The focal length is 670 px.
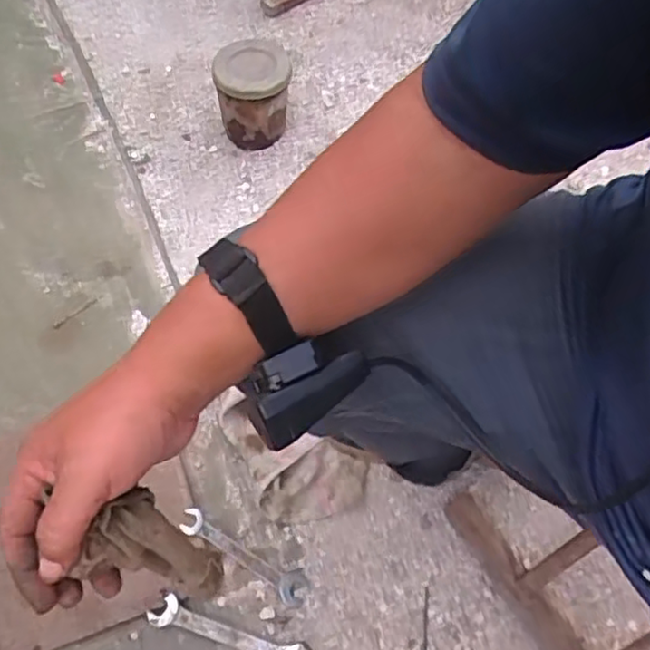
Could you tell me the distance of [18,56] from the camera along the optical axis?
1.266 metres

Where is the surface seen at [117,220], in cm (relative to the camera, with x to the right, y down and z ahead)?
(-33.5, -16.8, 104.5)

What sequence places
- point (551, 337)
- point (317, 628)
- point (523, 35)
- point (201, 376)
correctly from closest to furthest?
point (523, 35) < point (201, 376) < point (551, 337) < point (317, 628)

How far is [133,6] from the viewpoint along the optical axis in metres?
1.311

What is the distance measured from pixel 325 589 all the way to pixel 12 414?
1.478 feet

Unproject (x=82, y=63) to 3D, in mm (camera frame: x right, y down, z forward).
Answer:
(-477, -513, 1247)

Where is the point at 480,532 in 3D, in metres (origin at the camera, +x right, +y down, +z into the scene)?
(0.177, 0.237, 0.801)

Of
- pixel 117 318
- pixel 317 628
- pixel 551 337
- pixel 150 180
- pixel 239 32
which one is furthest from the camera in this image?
pixel 239 32

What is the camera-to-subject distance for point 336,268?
0.360 metres

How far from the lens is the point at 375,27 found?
124.7 centimetres

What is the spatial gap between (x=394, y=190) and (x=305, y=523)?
55.2 cm

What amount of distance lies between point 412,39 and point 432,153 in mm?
1011

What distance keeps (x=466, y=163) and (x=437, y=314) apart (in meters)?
0.125

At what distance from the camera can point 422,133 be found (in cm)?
33.5

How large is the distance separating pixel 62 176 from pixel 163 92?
26.4 centimetres

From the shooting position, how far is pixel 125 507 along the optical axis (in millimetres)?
369

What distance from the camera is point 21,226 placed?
102.0 cm

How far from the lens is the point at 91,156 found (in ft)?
3.618

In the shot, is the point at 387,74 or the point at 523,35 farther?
the point at 387,74

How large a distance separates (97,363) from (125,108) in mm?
534

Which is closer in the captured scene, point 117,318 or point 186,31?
point 117,318

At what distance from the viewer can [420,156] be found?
13.34 inches
